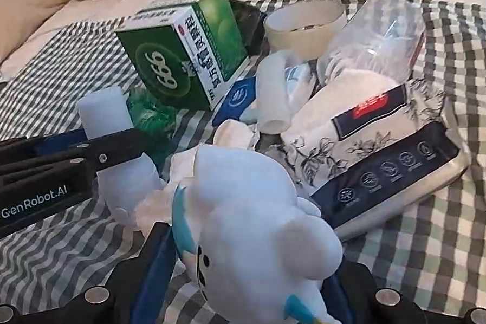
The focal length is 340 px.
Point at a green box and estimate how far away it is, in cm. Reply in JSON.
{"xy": [183, 44], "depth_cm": 24.7}
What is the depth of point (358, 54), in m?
0.20
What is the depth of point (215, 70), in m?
0.28
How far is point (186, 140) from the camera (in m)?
0.28
